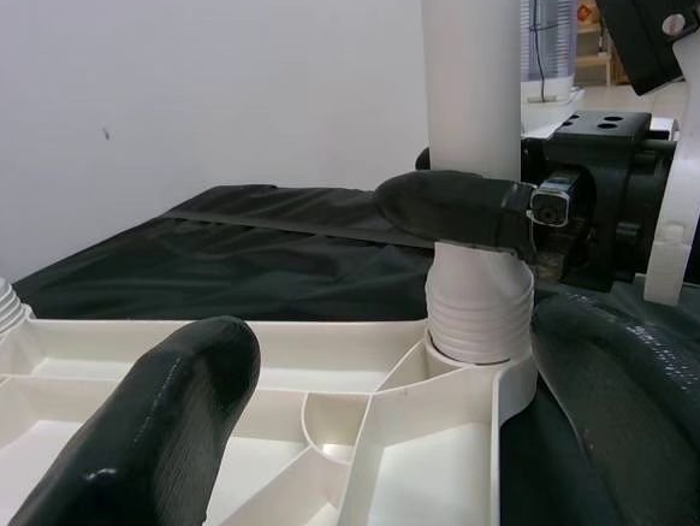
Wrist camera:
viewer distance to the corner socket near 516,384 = 0.221 meters
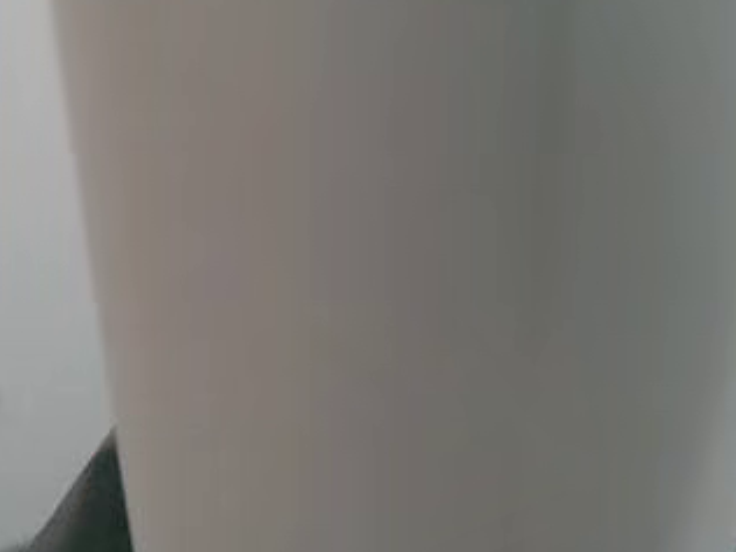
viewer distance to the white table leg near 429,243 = 0.051 meters
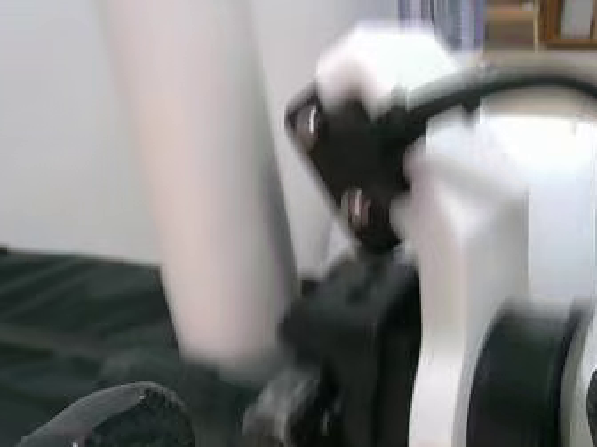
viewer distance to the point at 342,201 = 0.176 meters
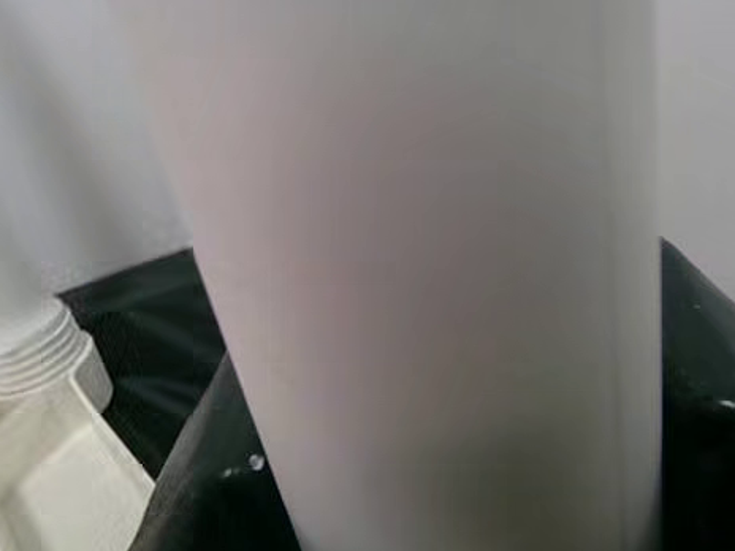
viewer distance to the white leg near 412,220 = 0.053 meters
